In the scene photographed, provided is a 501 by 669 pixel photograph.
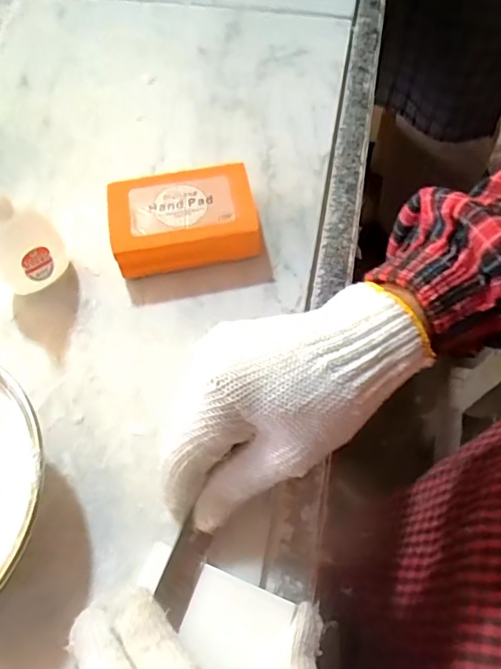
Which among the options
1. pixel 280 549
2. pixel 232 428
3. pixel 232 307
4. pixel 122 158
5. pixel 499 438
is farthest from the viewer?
pixel 499 438

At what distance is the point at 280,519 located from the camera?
285mm

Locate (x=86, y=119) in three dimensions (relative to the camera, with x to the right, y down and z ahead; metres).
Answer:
(-0.130, -0.170, 0.423)

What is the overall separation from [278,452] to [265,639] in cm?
8.8

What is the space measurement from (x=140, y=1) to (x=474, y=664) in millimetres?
600

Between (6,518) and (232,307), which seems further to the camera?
(232,307)

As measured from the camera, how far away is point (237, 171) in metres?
0.354

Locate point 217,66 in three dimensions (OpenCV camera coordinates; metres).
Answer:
(-0.029, -0.230, 0.457)

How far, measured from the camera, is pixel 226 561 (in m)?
0.269

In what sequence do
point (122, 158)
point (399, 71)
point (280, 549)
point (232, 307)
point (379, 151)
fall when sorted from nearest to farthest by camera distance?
1. point (280, 549)
2. point (232, 307)
3. point (122, 158)
4. point (399, 71)
5. point (379, 151)

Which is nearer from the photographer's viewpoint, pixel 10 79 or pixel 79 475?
pixel 79 475

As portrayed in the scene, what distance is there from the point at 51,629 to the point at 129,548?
5.0 centimetres

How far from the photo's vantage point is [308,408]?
0.231m

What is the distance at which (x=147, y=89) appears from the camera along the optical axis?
1.460 feet

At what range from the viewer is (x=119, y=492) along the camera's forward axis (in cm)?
28.8

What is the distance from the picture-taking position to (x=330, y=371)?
234 mm

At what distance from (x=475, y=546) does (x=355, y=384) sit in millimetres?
218

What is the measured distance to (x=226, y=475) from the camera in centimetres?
25.1

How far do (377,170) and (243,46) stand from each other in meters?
0.861

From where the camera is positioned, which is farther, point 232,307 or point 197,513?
point 232,307

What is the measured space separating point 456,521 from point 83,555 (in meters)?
0.284

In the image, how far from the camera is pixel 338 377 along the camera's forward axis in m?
0.234

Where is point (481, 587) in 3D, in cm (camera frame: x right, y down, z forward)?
(15.3, 16.8, 35.4)
